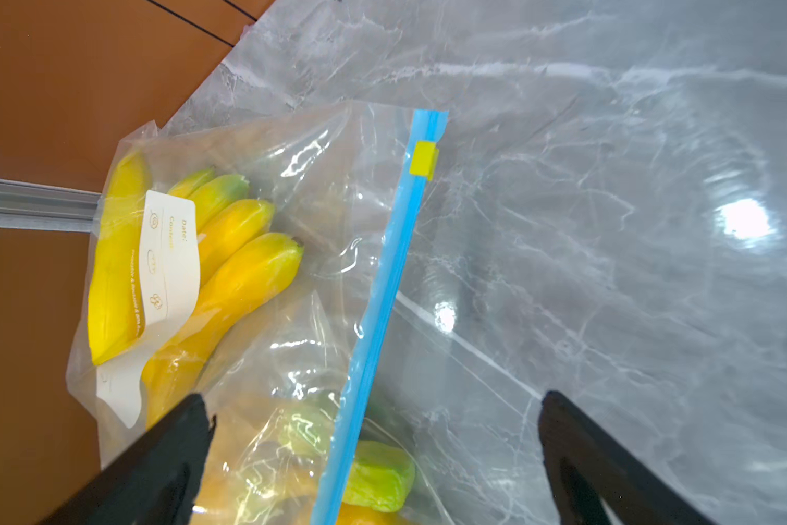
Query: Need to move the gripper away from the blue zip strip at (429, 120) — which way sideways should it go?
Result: left
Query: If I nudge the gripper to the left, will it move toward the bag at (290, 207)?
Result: yes
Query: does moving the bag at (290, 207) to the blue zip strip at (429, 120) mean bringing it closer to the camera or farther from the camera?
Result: closer
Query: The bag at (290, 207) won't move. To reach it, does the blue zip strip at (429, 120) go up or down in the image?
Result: down
